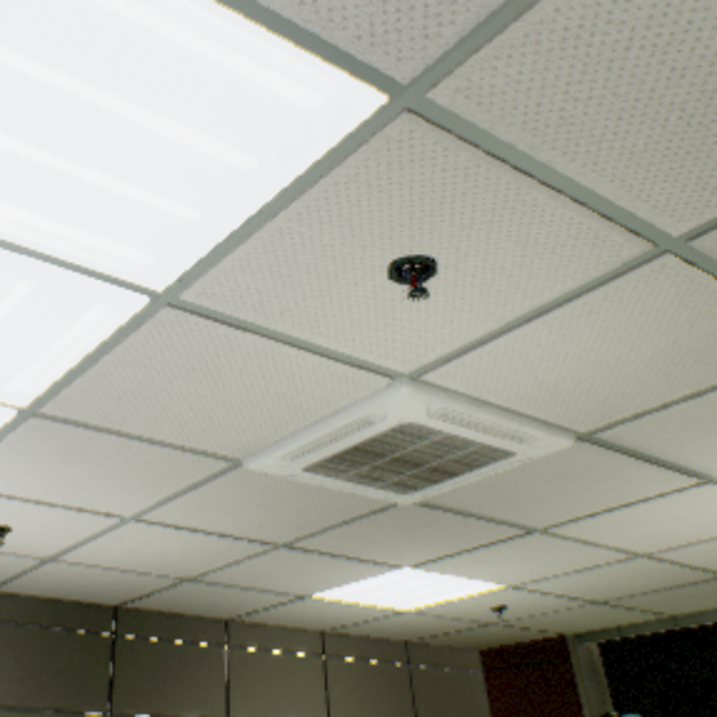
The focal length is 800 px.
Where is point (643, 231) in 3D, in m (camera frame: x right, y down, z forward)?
(0.74, -0.36, 2.28)

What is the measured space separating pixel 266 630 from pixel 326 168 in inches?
228

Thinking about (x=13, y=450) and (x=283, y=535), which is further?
(x=283, y=535)

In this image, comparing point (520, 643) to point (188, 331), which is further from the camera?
point (520, 643)

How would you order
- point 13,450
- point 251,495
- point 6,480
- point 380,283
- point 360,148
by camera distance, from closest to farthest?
point 360,148 → point 380,283 → point 13,450 → point 6,480 → point 251,495

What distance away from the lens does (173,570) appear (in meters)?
5.26

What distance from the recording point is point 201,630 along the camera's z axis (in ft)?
21.5

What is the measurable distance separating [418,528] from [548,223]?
282cm

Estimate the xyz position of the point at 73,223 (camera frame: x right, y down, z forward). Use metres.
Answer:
(-0.73, -0.34, 1.94)

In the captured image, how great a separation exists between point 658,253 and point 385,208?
83 cm

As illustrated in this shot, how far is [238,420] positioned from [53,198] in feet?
4.91

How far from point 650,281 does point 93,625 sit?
4.92 m

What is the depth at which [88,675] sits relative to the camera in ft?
19.0

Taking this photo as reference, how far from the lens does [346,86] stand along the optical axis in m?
1.63

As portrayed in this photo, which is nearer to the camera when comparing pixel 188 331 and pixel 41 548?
pixel 188 331

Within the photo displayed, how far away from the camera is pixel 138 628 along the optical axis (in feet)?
20.3

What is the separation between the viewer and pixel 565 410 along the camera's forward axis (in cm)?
334

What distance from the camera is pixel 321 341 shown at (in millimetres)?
2643

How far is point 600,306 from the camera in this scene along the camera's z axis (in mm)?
2608

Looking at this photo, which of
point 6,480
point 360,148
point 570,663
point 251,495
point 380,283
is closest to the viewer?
point 360,148

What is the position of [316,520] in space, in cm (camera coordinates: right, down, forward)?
(-26, 83, 446)

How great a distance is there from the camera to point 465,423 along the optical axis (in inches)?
128

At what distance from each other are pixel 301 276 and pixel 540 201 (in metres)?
0.67
